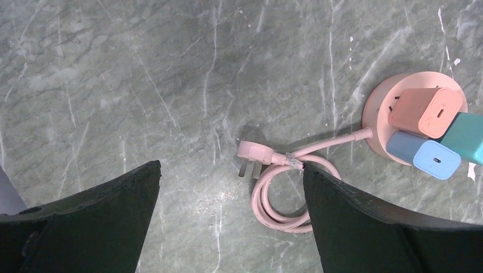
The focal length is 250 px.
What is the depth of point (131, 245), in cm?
11.1
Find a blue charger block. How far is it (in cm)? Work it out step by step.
Pixel: (420, 151)
Edge pixels: (416, 167), (430, 140)
Size in pixels = √((430 - 416)² + (167 - 140)²) = 30 px
Actual size ≈ 2.6 cm
Depth = focal length · actual size / size in pixels = 250 · 2.6 / 30 = 21.7 cm
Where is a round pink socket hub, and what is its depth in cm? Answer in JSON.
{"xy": [423, 79], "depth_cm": 24.8}
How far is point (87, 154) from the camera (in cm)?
26.8
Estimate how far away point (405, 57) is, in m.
0.272
